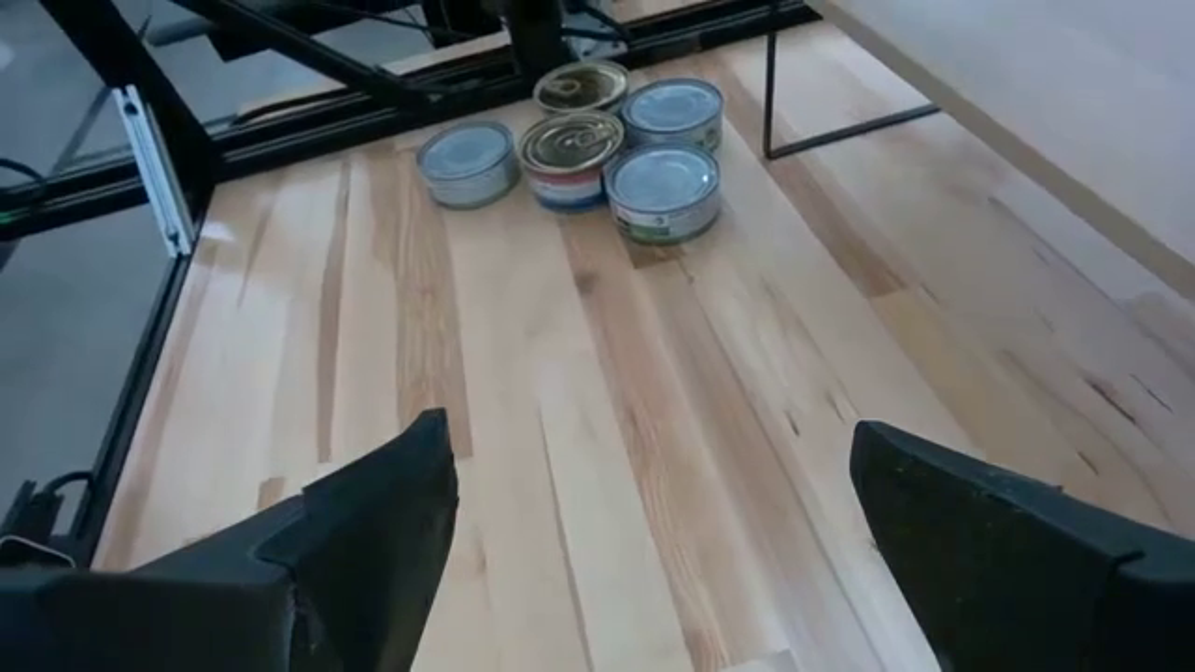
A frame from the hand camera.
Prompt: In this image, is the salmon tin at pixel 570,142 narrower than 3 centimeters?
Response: No

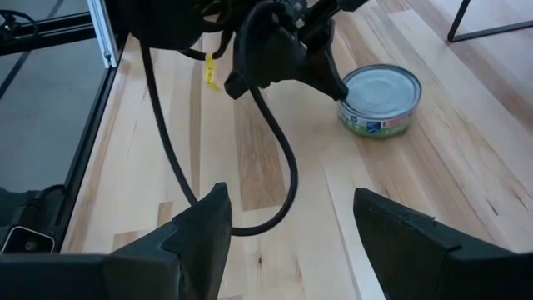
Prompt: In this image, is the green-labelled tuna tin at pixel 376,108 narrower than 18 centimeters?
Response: Yes

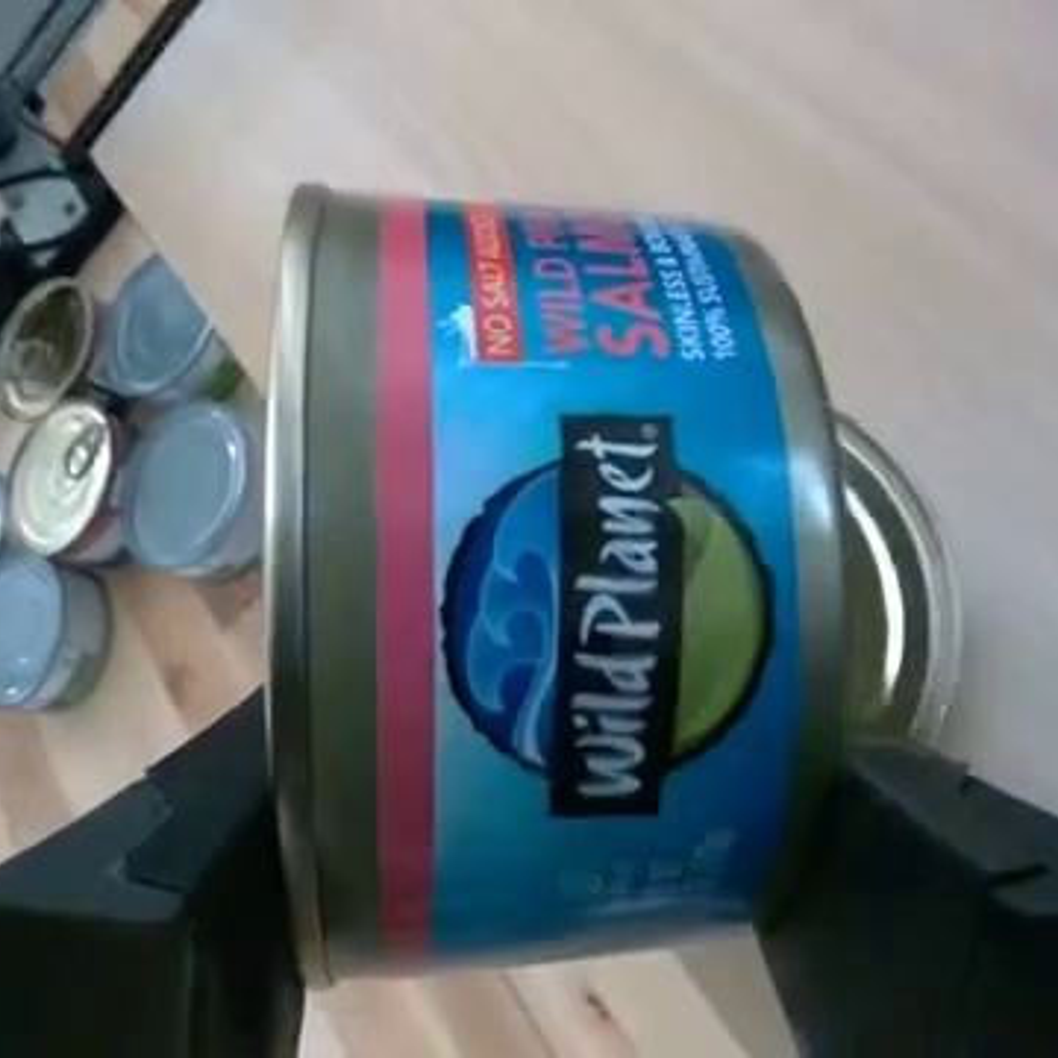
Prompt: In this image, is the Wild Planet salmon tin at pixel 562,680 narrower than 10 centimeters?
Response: Yes

